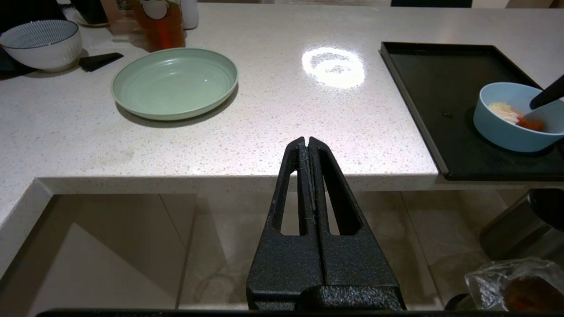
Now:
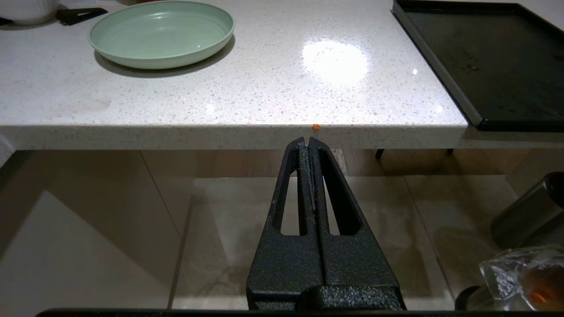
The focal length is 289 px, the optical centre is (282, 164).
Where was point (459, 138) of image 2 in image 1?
[431, 183]
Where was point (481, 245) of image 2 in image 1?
[471, 254]
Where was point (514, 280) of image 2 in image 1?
[496, 290]
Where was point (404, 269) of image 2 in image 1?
[397, 277]
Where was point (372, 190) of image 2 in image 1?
[367, 200]
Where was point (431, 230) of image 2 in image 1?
[423, 239]
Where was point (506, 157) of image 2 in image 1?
hidden
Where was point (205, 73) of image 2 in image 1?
[213, 123]
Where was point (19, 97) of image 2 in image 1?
[56, 149]
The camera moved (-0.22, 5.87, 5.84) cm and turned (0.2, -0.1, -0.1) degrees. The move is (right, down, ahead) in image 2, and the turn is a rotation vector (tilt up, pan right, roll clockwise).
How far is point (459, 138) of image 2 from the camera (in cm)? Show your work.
Match in image 1: (431, 183)
Lens distortion: small
Corrected for the turn = (431, 183) rotated by (-0.2, 0.1, 0.1) degrees = (432, 184)
Disparity in y = 184 - 138 = 46 px
Pixels from centre = 184 - 164 = 20 px
Depth = (focal length * move down - pixels from centre * move ahead) / disparity = (289 * 5.87 - 20 * 5.84) / 46 = (1696.43 - 116.8) / 46 = 1579.63 / 46 = 34.3 cm
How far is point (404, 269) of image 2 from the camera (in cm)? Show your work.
Match in image 1: (397, 277)
Lens distortion: small
Corrected for the turn = (397, 277) rotated by (-0.2, 0.1, 0.1) degrees = (398, 278)
Disparity in y = 278 - 269 = 9 px, too small to triangulate
Depth: about 109.1 cm
